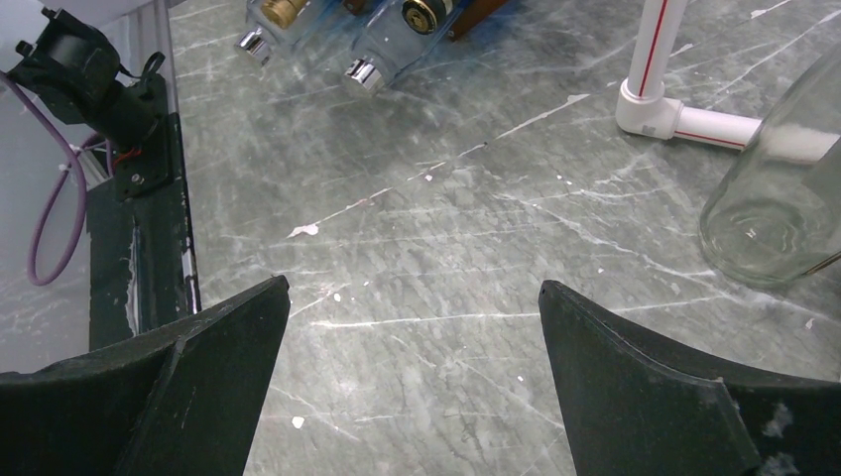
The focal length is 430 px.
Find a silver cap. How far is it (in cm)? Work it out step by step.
Position in the image: (363, 73)
Edge pixels: (352, 64), (381, 87)
Size in the image = sqrt((381 - 352)^2 + (87 - 64)^2) = 37 px
Actual size: about 3.2 cm
Depth = focal length * actual size / size in the image = 430 * 3.2 / 37 = 37.2 cm
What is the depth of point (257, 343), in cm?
12.3
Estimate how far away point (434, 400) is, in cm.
33.0
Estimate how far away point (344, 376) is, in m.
0.35
